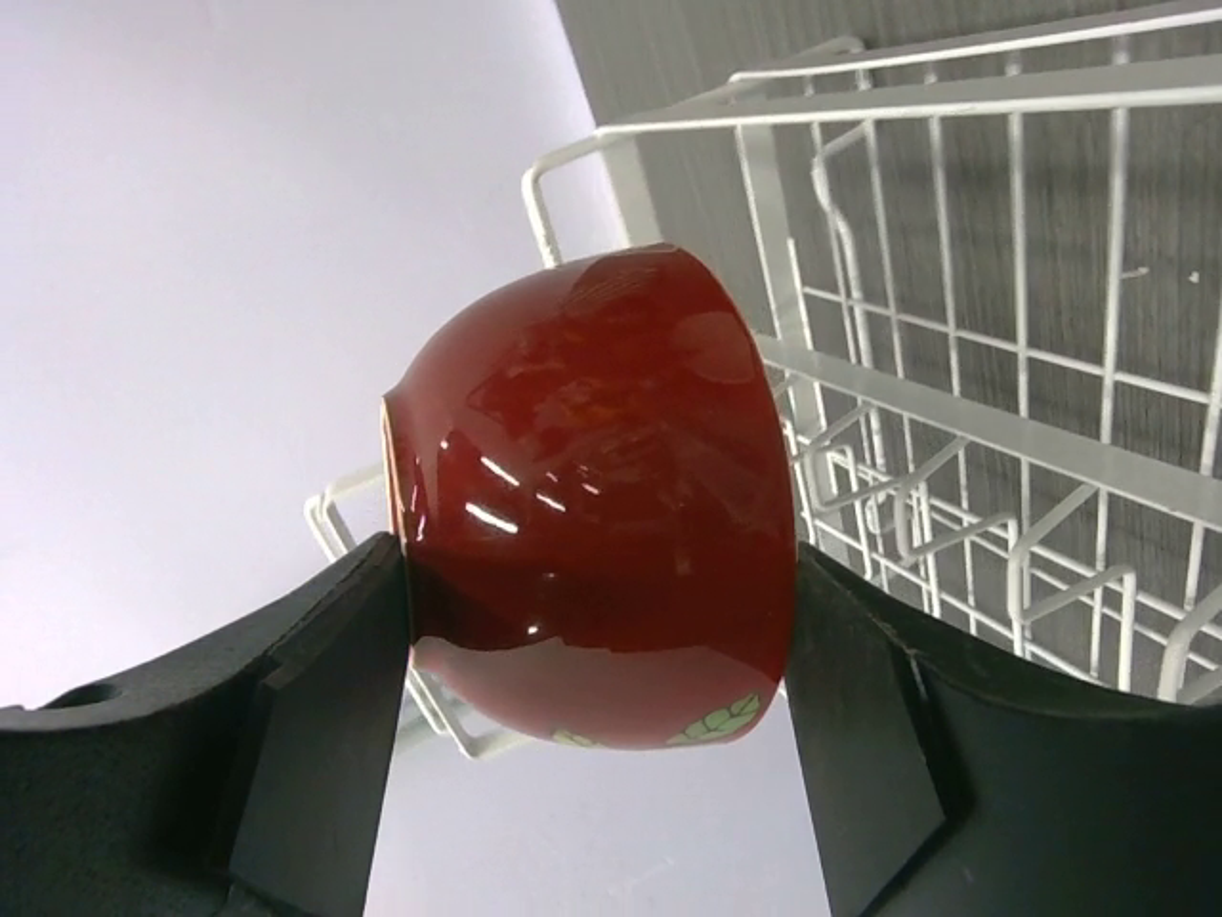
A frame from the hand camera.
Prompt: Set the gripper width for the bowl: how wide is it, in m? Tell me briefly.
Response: Side to side, the width of the bowl is about 0.071m.

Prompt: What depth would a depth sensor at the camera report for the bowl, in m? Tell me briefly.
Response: In camera coordinates, the bowl has a depth of 0.126m.

